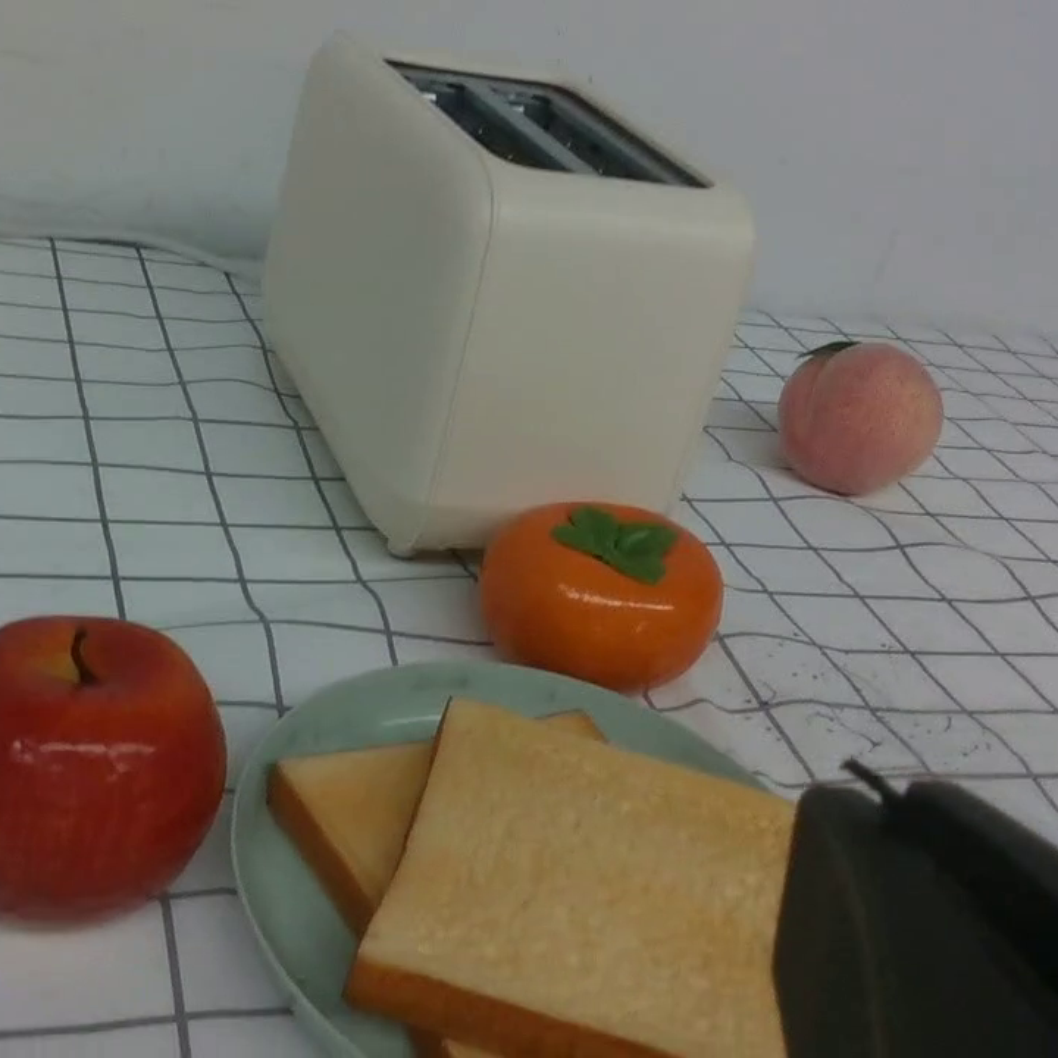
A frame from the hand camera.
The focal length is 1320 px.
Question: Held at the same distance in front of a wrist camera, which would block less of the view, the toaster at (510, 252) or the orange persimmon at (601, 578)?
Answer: The orange persimmon

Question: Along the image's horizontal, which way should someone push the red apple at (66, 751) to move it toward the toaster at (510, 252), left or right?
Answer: Right

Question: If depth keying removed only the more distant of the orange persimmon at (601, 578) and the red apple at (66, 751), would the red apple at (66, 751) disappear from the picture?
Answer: No

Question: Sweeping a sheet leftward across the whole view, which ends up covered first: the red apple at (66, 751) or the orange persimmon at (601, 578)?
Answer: The orange persimmon

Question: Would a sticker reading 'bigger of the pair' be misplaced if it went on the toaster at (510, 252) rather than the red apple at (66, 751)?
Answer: No

